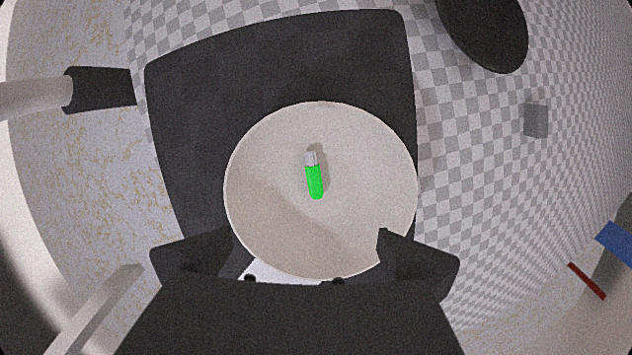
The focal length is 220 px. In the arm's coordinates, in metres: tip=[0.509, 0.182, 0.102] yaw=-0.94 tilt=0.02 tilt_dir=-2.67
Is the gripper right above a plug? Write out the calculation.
Plug: at (313, 176)
Where the gripper would land: (311, 179)
Offset right in the image ≈ 0.003 m
Offset up in the image ≈ 0.004 m
Image right, in the arm's axes = (cos(yaw), sin(yaw)) = (cos(-0.94), sin(-0.94)) = (0.590, -0.808)
Image up, in the arm's axes = (-sin(yaw), cos(yaw)) = (0.808, 0.590)
Move = offset right × image right + offset up × image up = 0.003 × (0.590, -0.808) + 0.004 × (0.808, 0.590) = (0.005, 0.000) m
New position = tip + move = (0.509, 0.182) + (0.005, 0.000) = (0.514, 0.182) m
Distance to move = √(0.005² + 0.000²) = 0.005 m
Lined up (within 0.02 m)? 0.005 < 0.02, so yes
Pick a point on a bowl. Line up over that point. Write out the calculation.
Bowl: at (351, 186)
Where the gripper would land: (311, 179)
Offset right in the image ≈ 0.045 m
Offset up in the image ≈ -0.013 m
Image right, in the arm's axes = (cos(yaw), sin(yaw)) = (cos(-0.94), sin(-0.94)) = (0.590, -0.808)
Image up, in the arm's axes = (-sin(yaw), cos(yaw)) = (0.808, 0.590)
Move = offset right × image right + offset up × image up = 0.045 × (0.590, -0.808) + (-0.013) × (0.808, 0.590) = (0.016, -0.044) m
New position = tip + move = (0.509, 0.182) + (0.016, -0.044) = (0.525, 0.138) m
Distance to move = √(0.016² + (-0.044)²) = 0.047 m
Already lined up (within 0.02 m)? 0.047 ≥ 0.02, so no
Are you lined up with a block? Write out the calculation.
Block: at (535, 120)
Where the gripper would land: (311, 179)
Offset right in the image ≈ 0.309 m
Offset up in the image ≈ 0.090 m
Image right, in the arm's axes = (cos(yaw), sin(yaw)) = (cos(-0.94), sin(-0.94)) = (0.590, -0.808)
Image up, in the arm's axes = (-sin(yaw), cos(yaw)) = (0.808, 0.590)
Move = offset right × image right + offset up × image up = 0.309 × (0.590, -0.808) + 0.090 × (0.808, 0.590) = (0.255, -0.197) m
New position = tip + move = (0.509, 0.182) + (0.255, -0.197) = (0.764, -0.015) m
Distance to move = √(0.255² + (-0.197)²) = 0.322 m
Lined up (within 0.02 m)? 0.322 ≥ 0.02, so no
